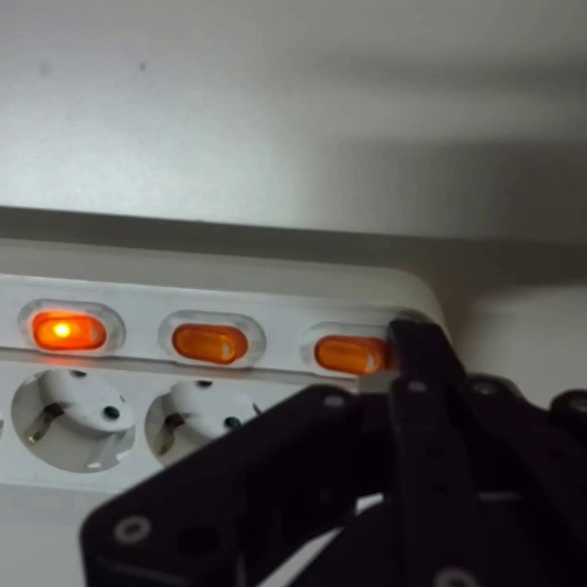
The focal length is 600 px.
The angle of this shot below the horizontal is 64 degrees.
